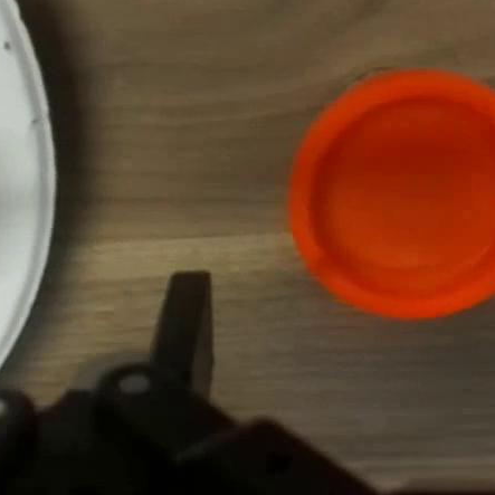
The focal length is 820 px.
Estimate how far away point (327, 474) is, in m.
0.089
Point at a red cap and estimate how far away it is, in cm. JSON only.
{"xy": [421, 187], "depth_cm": 16.6}
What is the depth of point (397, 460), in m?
0.246
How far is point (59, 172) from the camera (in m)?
0.221
